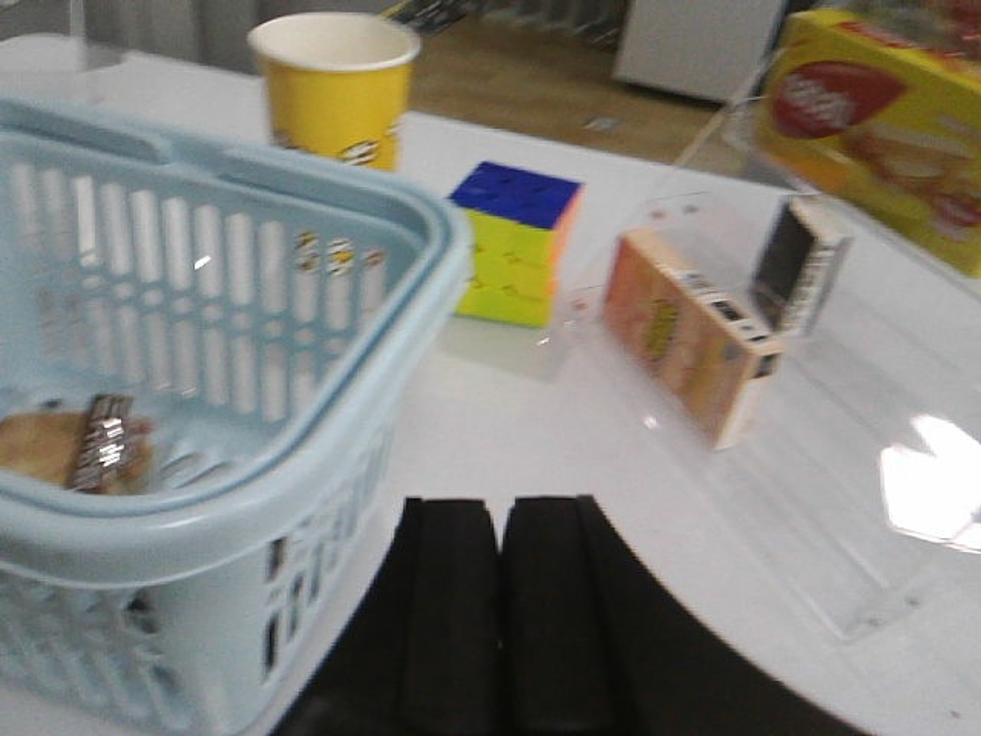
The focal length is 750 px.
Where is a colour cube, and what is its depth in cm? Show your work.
Position in the image: (514, 236)
Edge pixels: (486, 319), (521, 169)
Span in the image = √((521 - 486)² + (319 - 169)²) = 154 px
True span ≈ 12.1 cm
Depth = focal length · true span / span in the image = 750 · 12.1 / 154 = 58.9 cm
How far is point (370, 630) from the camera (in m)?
0.083
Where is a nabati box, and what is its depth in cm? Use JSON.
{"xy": [889, 124], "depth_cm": 44.1}
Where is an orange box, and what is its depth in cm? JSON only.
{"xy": [682, 345], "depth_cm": 50.9}
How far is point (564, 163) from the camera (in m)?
0.826
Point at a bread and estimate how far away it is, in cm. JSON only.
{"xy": [54, 445], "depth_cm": 39.7}
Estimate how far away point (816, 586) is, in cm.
42.8
